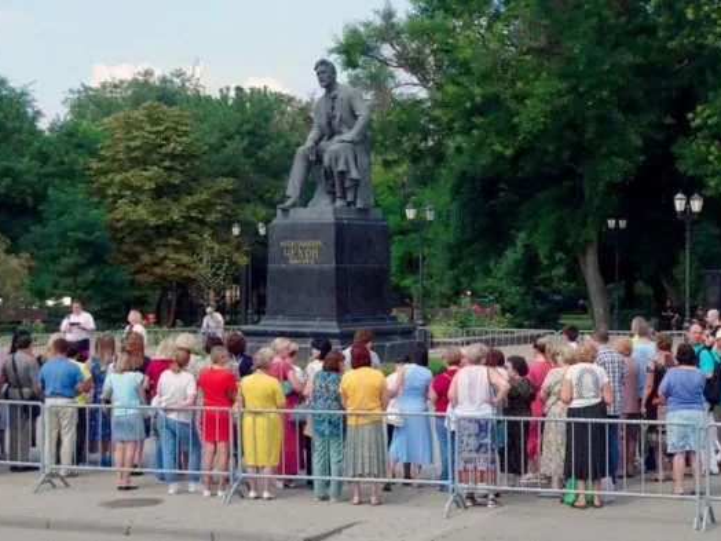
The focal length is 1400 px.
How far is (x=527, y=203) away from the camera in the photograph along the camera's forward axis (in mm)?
49489

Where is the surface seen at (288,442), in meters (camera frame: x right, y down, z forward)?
(-0.81, 1.94, 15.77)

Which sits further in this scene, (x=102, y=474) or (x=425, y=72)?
(x=425, y=72)

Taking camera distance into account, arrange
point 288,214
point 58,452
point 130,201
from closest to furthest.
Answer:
point 58,452, point 288,214, point 130,201

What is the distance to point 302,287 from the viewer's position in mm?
25548

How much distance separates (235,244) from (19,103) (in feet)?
39.7

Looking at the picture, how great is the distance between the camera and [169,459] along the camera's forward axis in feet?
51.7

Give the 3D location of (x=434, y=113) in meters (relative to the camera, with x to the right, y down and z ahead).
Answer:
(2.53, -5.39, 47.94)

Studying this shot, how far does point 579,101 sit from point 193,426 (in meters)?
30.7

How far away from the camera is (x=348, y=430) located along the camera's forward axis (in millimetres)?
14691

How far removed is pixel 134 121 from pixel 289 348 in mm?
52429

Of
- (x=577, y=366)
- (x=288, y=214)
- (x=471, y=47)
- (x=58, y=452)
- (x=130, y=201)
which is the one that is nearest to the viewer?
(x=577, y=366)

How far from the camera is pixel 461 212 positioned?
5175cm

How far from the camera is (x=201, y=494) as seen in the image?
15652 mm

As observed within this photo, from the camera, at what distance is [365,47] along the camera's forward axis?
167ft

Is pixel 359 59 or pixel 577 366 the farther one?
pixel 359 59

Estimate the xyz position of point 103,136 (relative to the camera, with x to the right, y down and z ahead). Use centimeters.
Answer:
(-1336, -695, 7322)

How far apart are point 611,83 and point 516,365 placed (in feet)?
99.2

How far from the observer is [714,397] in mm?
16264

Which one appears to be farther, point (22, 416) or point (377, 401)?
point (22, 416)

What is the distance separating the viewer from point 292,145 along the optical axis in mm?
74282

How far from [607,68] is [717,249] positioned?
21.5m

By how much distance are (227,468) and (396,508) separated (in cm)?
217
